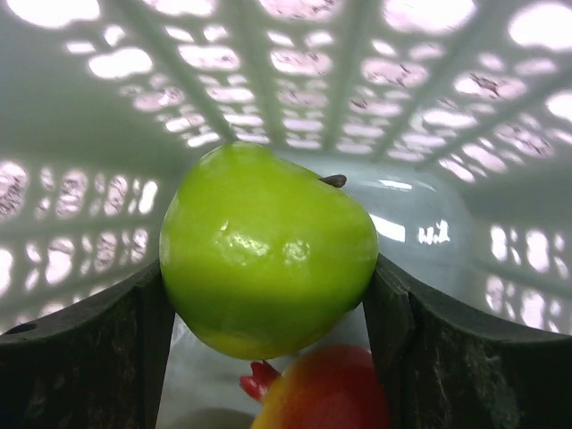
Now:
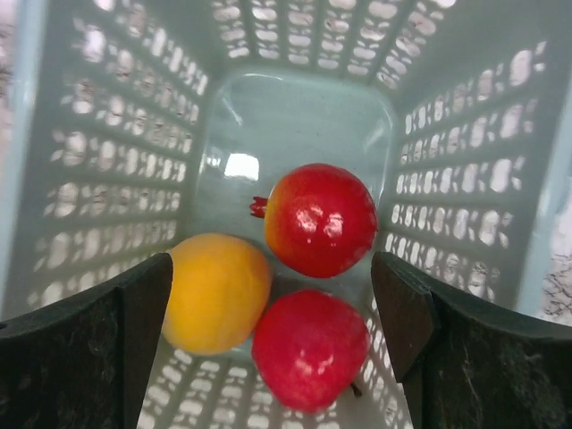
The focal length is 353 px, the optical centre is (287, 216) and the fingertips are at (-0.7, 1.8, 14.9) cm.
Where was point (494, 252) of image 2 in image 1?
out of view
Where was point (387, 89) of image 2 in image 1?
[451, 177]
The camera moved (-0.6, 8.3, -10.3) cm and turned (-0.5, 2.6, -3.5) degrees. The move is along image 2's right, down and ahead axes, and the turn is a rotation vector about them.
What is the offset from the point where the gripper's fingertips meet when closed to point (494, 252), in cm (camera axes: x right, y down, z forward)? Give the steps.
Same point in image 1: out of view, so can't triangulate
Depth ≈ 14.2 cm
Right of the camera = (x - centre x) * depth / focal length = (494 - 287) * 14.2 / 353 = 8.3 cm
Down from the camera = (y - centre y) * depth / focal length = (252 - 216) * 14.2 / 353 = 1.4 cm
From the fingertips = (right, down, depth) - fingertips = (8.3, 1.4, 14.2) - (-0.7, 1.8, 14.9) = (9.0, -0.4, -0.7) cm
If I closed now, would that point be between the fingertips? no
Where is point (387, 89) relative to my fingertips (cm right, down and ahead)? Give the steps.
Same point in image 1: (451, 177)
Lens distortion: small
Corrected for the turn = (451, 177) rotated by (0.5, -2.6, 3.5) degrees = (434, 184)
Parallax in y = 184 - 89 = 95 px
Pixels from centre = 184 - 216 = -32 px
Depth = (focal length * move down - pixels from centre * move ahead) / parallax = (353 * 8.3 - (-32) * (-10.3)) / 95 = (2929.9 - 329.6) / 95 = 2600.3 / 95 = 27.4 cm
Right of the camera = (x - centre x) * depth / focal length = (387 - 287) * 27.4 / 353 = 7.8 cm
Down from the camera = (y - centre y) * depth / focal length = (89 - 216) * 27.4 / 353 = -9.9 cm
From the fingertips = (right, down, depth) - fingertips = (7.8, -9.9, 27.4) - (-0.7, 1.8, 14.9) = (8.5, -11.7, 12.5) cm
If I closed now, would that point be between the fingertips? no
